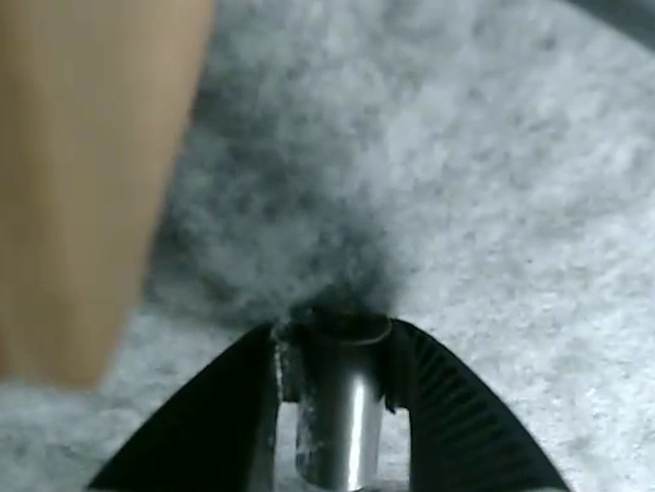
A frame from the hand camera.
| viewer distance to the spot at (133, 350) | 134 mm. |
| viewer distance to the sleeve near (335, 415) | 116 mm. |
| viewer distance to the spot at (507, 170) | 91 mm. |
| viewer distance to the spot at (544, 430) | 162 mm. |
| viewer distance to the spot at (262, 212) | 102 mm. |
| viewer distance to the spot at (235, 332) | 129 mm. |
